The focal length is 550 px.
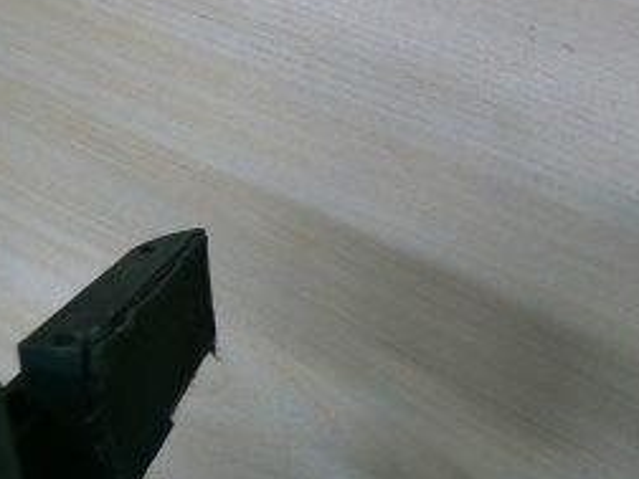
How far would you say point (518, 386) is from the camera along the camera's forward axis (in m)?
0.123

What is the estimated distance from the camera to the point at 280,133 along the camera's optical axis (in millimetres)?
144

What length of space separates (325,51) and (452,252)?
62 millimetres

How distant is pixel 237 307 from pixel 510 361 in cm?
6.8

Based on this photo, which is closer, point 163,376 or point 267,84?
point 163,376

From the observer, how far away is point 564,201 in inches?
4.92

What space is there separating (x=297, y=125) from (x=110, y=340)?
0.088 meters

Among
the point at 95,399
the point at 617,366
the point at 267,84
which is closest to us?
the point at 95,399

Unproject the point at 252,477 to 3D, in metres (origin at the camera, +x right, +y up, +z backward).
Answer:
(-0.016, -0.057, -0.136)

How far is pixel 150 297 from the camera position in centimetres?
7.7

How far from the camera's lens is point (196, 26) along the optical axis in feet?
0.504

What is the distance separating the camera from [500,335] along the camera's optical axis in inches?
4.93

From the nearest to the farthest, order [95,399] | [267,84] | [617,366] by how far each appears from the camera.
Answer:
[95,399] → [617,366] → [267,84]

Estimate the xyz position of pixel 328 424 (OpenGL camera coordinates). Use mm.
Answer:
(3, -44, -133)

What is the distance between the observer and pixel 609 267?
12.1 cm

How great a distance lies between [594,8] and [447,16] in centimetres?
3.6

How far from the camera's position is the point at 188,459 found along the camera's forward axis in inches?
5.52

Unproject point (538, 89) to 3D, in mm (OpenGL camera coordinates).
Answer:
(54, 37, -129)

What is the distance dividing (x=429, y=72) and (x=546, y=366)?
7.7 centimetres

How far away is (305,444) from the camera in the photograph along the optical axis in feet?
0.438

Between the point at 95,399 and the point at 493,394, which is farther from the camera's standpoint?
the point at 493,394

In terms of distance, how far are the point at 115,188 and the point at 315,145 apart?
0.056m
